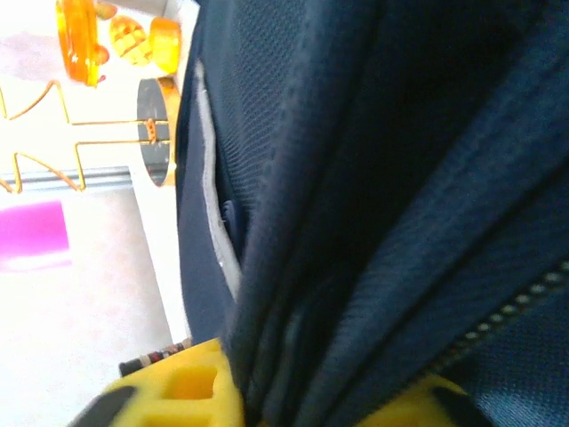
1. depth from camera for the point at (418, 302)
4.8 centimeters
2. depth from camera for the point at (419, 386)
6.3 centimeters
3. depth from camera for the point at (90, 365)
62.1 centimeters
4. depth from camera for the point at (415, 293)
4.8 centimeters
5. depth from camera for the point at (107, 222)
72.7 centimeters
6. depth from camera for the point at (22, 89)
46.6 centimeters
